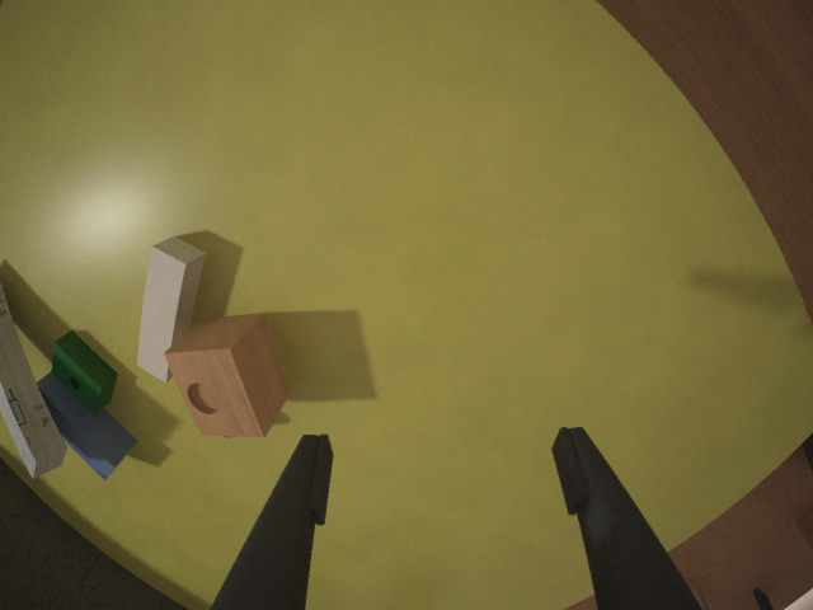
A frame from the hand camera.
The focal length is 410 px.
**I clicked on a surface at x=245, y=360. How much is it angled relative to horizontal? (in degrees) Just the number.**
90

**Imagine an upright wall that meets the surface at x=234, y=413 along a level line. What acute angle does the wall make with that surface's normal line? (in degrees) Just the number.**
0

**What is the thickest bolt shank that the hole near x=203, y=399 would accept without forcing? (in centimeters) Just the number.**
2

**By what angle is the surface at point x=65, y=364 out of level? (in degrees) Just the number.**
1

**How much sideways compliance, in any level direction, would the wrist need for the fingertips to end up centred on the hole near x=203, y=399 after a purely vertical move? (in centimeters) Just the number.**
15

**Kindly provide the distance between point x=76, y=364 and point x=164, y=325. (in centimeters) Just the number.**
13

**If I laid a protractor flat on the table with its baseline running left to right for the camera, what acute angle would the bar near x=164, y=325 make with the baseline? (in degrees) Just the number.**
65

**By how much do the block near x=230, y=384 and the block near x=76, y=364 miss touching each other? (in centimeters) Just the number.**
12

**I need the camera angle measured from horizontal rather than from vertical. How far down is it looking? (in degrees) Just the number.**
67

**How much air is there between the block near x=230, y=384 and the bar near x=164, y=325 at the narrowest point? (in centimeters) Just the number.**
1

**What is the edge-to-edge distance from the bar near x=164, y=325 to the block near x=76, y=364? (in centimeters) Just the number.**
6

